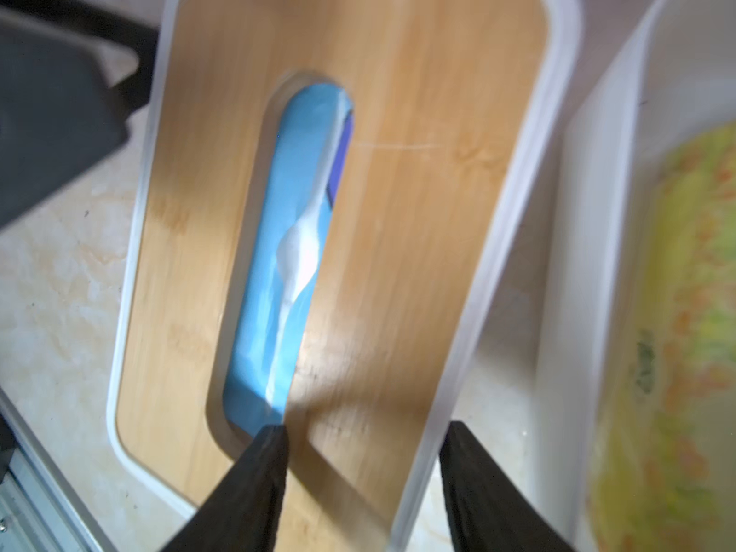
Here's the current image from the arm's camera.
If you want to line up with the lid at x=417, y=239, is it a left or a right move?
right

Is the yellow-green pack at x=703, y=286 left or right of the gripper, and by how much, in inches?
3.0 to the right

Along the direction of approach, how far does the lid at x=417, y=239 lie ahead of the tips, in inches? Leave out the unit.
0.5

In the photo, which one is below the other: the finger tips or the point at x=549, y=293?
the finger tips

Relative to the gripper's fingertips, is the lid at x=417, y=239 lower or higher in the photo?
higher

